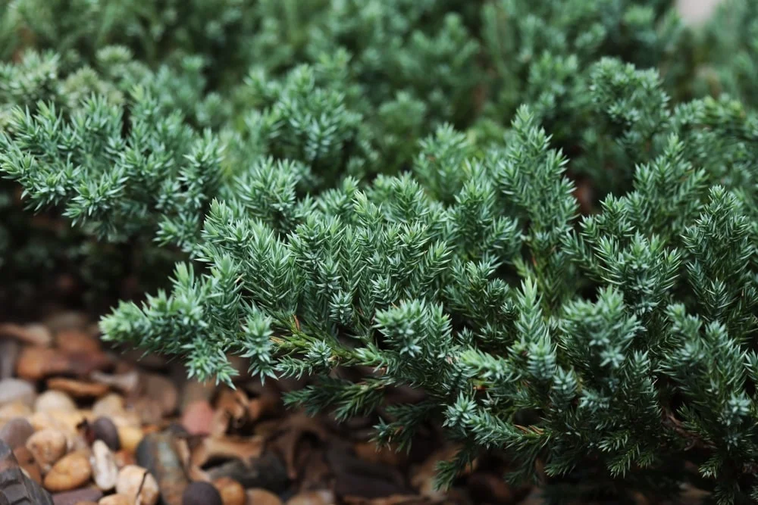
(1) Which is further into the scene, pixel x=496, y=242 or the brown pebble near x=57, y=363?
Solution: In terms of distance to the camera, between pixel x=496, y=242 and the brown pebble near x=57, y=363 the larger belongs to the brown pebble near x=57, y=363.
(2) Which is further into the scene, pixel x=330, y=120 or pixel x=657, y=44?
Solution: In terms of distance to the camera, between pixel x=330, y=120 and pixel x=657, y=44 the larger belongs to pixel x=657, y=44.
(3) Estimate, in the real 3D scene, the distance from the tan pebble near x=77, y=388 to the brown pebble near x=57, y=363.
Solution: Straight-line distance, the tan pebble near x=77, y=388 to the brown pebble near x=57, y=363: 18 mm.
